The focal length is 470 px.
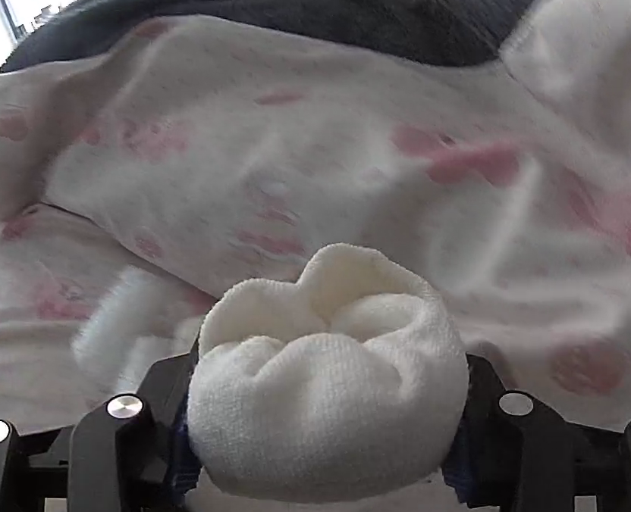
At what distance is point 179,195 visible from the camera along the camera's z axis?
0.249 meters

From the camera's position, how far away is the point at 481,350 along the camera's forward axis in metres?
0.133

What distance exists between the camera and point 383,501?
17.3 cm

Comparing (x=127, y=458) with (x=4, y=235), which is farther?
(x=4, y=235)

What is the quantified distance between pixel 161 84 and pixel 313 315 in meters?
0.251

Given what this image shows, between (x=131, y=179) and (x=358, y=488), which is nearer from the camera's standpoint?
(x=358, y=488)

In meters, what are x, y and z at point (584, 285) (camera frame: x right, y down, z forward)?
(0.091, 0.013, 0.141)

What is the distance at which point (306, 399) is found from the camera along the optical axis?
2.92 inches

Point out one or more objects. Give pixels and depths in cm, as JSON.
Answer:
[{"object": "white wadded tissue", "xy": [329, 398], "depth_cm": 7.3}]

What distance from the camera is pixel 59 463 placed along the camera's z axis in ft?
0.222

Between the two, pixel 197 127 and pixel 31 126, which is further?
pixel 31 126

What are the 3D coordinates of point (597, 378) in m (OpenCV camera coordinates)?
(0.081, 0.038, 0.115)

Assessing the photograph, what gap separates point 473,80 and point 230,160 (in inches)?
5.55

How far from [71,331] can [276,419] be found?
0.244 metres

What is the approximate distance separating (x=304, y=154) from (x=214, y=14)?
15.5cm

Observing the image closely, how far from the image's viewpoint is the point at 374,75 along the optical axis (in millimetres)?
250

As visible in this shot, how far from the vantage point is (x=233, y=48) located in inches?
10.92

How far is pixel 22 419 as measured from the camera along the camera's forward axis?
22.2cm
